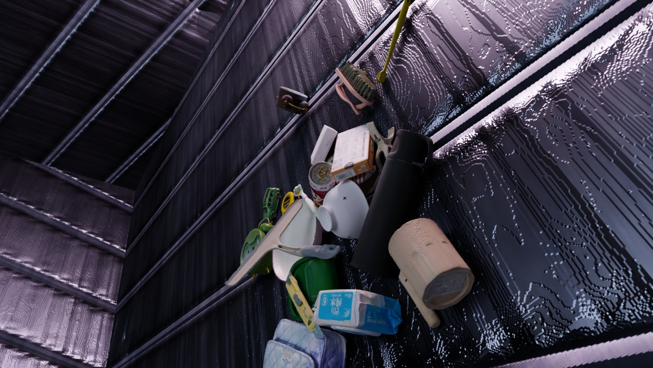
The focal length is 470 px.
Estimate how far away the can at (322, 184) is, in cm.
94.3
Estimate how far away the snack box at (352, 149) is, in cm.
90.6
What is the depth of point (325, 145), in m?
1.03
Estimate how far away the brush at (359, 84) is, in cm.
101.9
